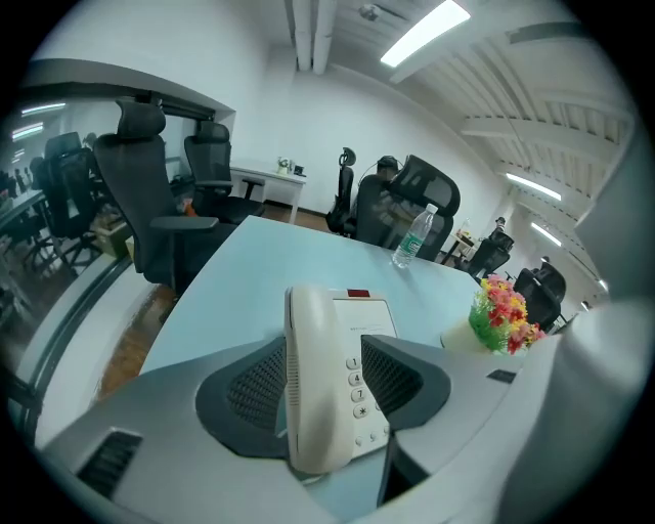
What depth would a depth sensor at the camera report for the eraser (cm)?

not in frame

Which object, the spot at column 236, row 295 or the spot at column 316, row 164, has more distance to the camera?

spot at column 316, row 164

